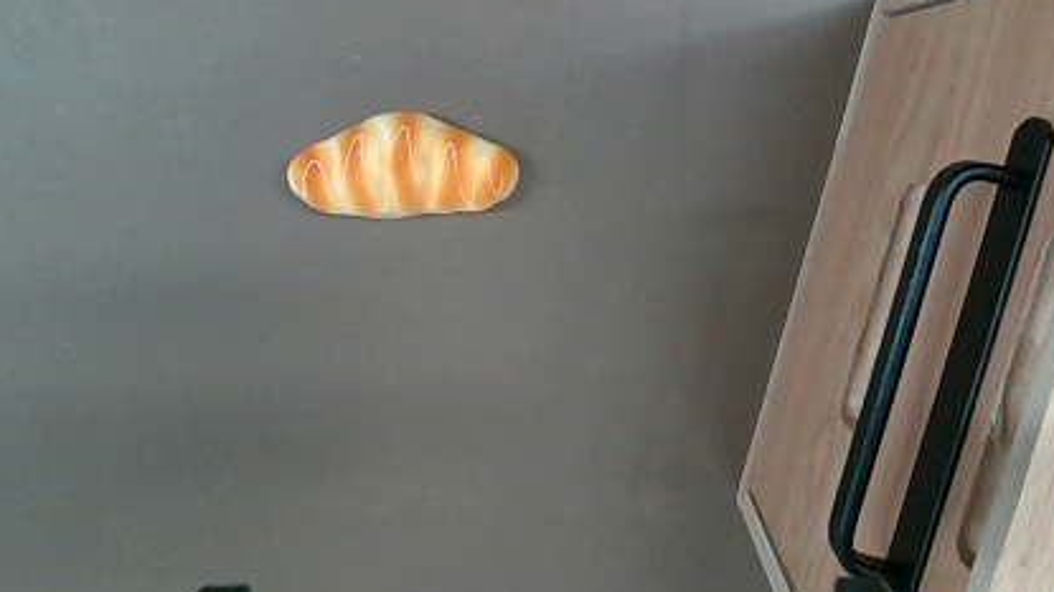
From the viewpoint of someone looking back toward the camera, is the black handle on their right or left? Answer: left
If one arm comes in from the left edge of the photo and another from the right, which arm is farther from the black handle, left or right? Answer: left
